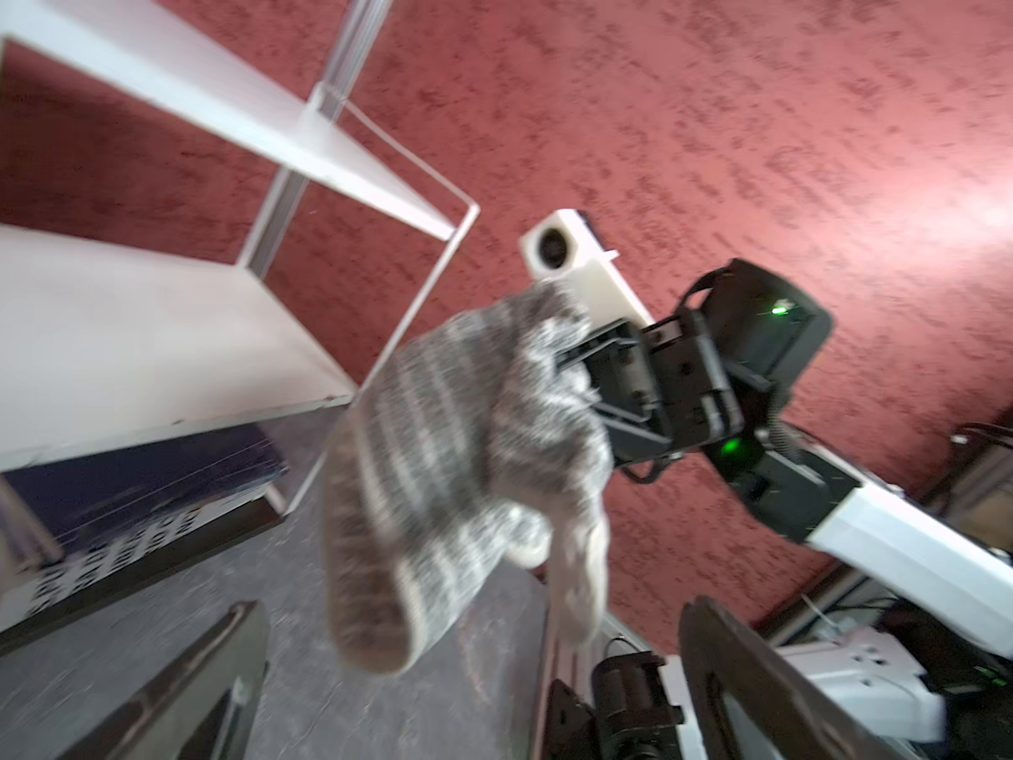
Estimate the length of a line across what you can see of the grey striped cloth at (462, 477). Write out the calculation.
Actual size ≈ 11.0 cm
Edge pixels: (323, 500), (610, 454)
Size in pixels = sqrt((610 - 323)^2 + (500 - 454)^2) = 291 px
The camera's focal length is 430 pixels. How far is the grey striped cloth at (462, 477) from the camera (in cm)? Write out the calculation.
Distance from the camera = focal length * actual size / size in pixels = 430 * 11.0 / 291 = 16.3 cm
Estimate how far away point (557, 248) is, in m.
0.25
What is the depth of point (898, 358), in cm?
55.4
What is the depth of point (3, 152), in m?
0.41
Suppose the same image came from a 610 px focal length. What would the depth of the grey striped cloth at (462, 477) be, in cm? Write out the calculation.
Distance from the camera = focal length * actual size / size in pixels = 610 * 11.0 / 291 = 23.1 cm
